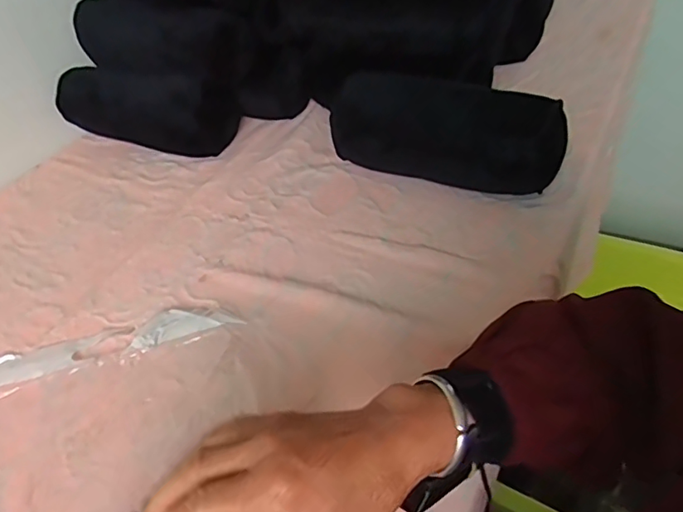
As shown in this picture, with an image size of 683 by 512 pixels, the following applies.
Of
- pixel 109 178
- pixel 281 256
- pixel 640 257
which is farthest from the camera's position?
pixel 640 257

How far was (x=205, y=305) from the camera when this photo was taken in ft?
1.958

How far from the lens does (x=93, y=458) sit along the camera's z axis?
1.562 ft

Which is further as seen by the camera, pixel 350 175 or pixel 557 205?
pixel 350 175

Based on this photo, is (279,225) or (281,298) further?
(279,225)

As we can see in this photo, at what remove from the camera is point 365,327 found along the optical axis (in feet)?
1.773

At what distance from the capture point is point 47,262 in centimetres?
68.6

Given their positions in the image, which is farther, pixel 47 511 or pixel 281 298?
pixel 281 298

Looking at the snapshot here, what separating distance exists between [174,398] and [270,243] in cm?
22.8

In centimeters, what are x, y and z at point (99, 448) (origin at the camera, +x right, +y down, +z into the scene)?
(-21.8, 17.4, 48.2)

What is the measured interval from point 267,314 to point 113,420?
0.581 feet

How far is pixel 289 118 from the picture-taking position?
0.878 meters

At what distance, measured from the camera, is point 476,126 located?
23.86 inches

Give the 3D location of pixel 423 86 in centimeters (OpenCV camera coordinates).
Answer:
(9.8, -20.1, 63.6)

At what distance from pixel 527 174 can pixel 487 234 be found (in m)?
0.083

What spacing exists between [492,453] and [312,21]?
680mm

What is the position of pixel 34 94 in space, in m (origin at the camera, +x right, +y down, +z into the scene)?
(-0.527, -0.277, 0.919)

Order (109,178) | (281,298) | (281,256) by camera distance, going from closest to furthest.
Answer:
(281,298) → (281,256) → (109,178)

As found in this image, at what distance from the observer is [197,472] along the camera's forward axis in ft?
0.963

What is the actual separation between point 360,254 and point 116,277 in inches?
11.59

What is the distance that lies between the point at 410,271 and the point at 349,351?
0.124m

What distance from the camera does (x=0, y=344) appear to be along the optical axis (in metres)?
0.588

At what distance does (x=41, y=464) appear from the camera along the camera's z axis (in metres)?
0.477
